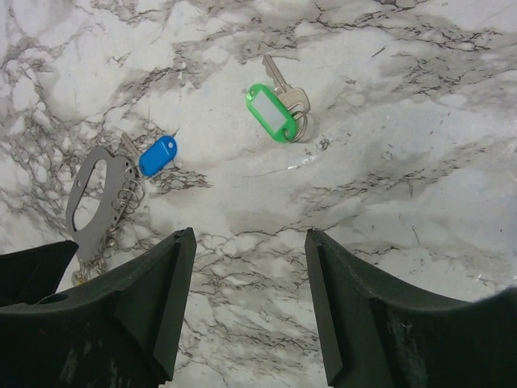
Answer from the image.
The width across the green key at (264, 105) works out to 2.1 centimetres.
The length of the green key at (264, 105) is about 4.9 centimetres.
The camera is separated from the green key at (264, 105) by 22.9 centimetres.
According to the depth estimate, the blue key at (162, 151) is 28.4 centimetres from the camera.
